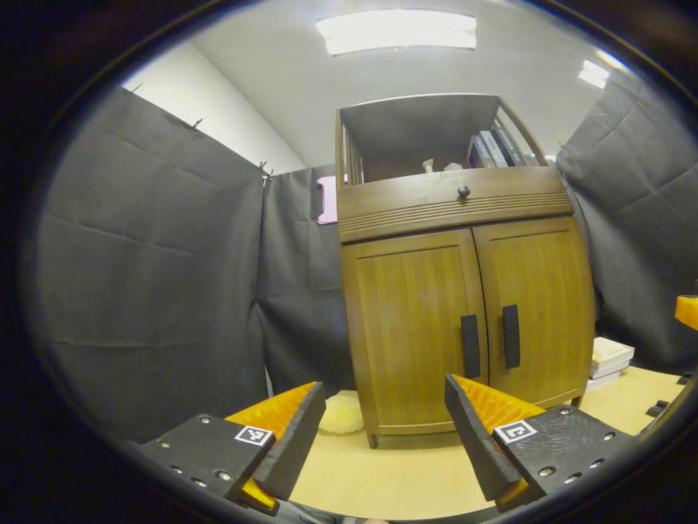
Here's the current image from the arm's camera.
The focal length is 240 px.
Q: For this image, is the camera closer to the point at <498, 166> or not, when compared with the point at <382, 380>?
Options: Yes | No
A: No
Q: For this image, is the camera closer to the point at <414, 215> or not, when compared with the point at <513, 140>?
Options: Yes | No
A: Yes
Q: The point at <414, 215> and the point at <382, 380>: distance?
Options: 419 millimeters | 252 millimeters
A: 419 millimeters
